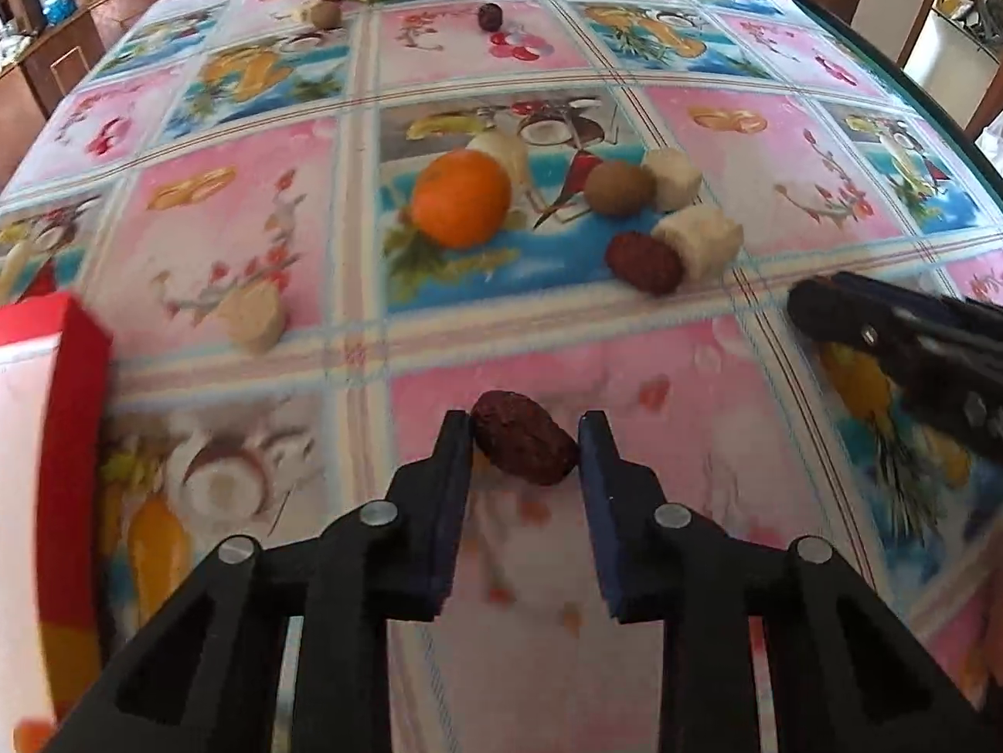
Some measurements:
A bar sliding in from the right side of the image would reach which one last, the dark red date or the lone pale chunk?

the lone pale chunk

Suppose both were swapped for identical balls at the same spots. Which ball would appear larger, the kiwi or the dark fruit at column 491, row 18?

the kiwi

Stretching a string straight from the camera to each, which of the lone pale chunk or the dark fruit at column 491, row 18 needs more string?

the dark fruit

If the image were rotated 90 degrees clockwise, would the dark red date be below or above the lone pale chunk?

below

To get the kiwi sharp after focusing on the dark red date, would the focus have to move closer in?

no

